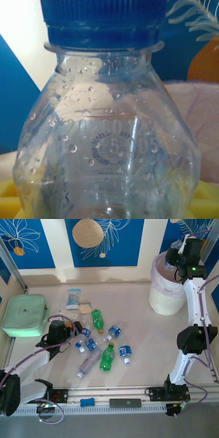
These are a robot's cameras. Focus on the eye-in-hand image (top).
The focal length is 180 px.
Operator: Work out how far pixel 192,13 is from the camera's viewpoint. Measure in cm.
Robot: Depth: 25.5 cm.
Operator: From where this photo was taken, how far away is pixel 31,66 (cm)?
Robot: 28.2 cm, roughly.
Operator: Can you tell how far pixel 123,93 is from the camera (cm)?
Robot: Close to 14.2 cm.
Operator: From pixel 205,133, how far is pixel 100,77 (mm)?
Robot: Around 225 mm, point to point.
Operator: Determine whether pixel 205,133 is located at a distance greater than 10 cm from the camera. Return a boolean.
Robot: true
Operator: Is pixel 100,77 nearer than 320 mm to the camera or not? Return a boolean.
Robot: true
